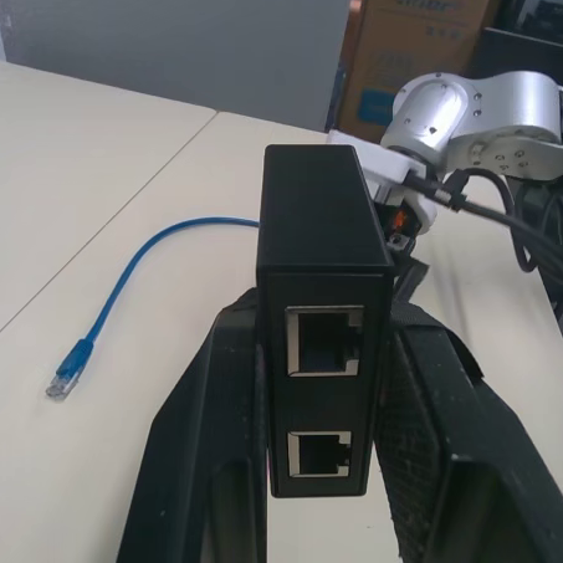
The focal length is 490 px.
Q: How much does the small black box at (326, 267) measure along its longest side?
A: Probably 7.2 cm.
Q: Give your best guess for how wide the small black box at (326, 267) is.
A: 2.0 cm, roughly.
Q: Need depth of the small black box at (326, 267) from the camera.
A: Roughly 6.9 cm from the viewpoint.
